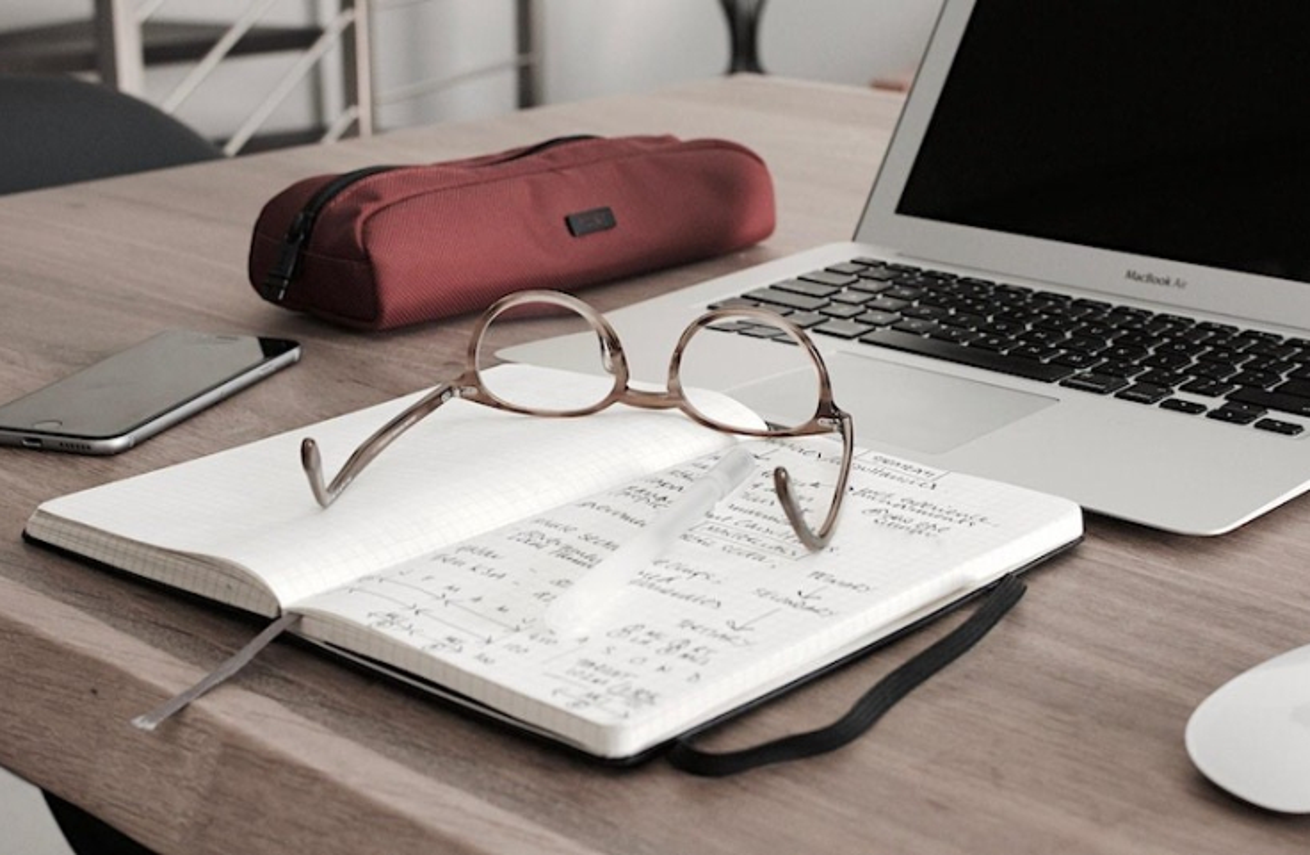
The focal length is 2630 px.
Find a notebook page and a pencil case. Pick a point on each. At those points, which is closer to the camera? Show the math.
Notebook page: pixel (687, 595), depth ≈ 76.6 cm
Pencil case: pixel (502, 225), depth ≈ 109.9 cm
Compare the depths: 76.6 < 109.9
Answer: notebook page
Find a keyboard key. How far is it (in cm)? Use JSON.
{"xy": [967, 355], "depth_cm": 100.0}
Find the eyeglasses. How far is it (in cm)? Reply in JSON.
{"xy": [632, 398], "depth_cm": 89.6}
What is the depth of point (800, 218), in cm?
128.8
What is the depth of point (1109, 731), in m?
0.735
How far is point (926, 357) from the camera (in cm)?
100.3
